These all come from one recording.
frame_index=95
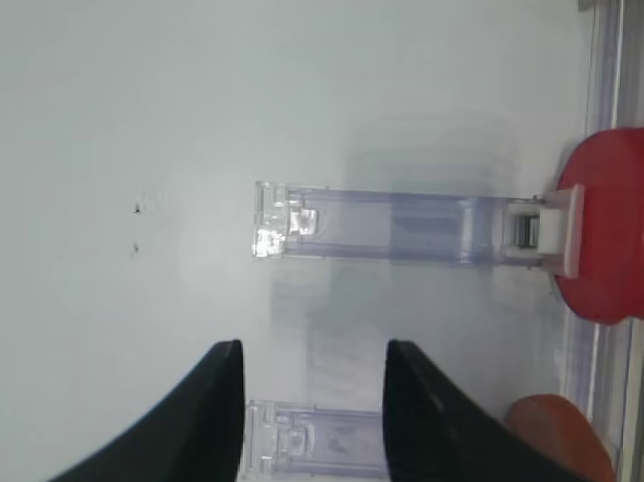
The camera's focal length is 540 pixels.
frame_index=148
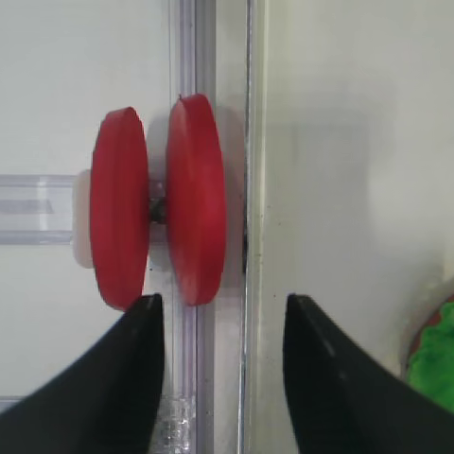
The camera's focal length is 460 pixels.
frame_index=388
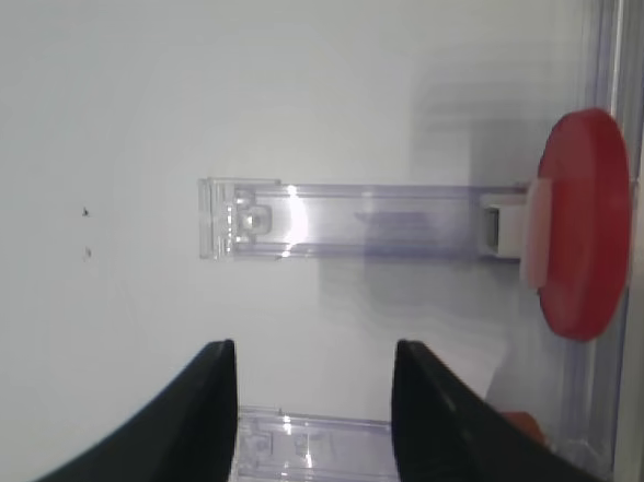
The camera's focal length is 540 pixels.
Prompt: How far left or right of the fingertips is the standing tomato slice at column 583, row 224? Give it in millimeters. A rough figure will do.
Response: 81 to the right

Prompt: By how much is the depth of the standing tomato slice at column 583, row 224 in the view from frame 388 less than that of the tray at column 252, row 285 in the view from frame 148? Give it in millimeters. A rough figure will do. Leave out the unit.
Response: 73

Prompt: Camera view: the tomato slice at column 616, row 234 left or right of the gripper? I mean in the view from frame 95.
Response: right

